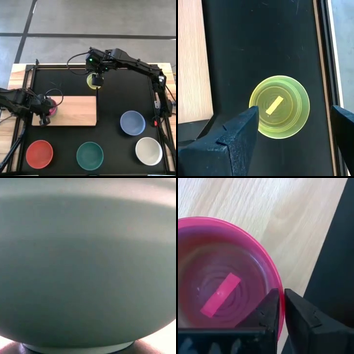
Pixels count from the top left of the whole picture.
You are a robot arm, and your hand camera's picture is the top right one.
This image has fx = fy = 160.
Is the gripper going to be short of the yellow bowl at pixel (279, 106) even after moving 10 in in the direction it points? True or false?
False
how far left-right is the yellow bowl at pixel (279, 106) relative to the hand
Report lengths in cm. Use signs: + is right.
-2.0
